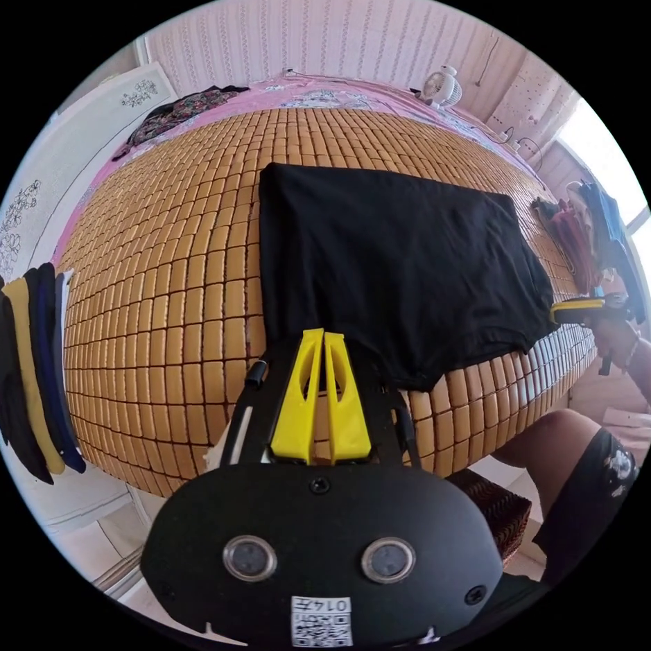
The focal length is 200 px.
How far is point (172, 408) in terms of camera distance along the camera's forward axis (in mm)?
169

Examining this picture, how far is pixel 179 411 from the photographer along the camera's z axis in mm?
169

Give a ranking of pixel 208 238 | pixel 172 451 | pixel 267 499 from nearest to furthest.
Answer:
1. pixel 267 499
2. pixel 172 451
3. pixel 208 238

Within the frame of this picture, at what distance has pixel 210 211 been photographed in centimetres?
24.2

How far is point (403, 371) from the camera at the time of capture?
0.192 metres

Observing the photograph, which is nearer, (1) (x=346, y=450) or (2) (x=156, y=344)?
(1) (x=346, y=450)

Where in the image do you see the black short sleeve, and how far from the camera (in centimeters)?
[394,256], 22.8 centimeters

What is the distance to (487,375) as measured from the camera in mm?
199

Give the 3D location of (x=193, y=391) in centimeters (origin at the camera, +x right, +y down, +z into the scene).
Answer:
(-14.3, 7.0, 17.6)

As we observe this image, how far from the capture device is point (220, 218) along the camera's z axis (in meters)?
0.235

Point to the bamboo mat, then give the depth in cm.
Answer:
[166,283], 20.3 cm

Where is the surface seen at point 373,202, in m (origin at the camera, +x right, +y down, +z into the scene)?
(0.070, -0.182, 0.252)

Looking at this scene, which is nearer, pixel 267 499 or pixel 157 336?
pixel 267 499

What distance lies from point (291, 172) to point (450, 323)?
1.047 ft

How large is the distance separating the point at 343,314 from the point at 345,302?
0.044 ft

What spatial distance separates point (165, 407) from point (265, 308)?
6.62 inches

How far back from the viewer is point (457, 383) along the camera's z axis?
195mm

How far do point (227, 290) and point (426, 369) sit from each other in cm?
24.0

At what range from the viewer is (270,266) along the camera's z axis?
0.210m
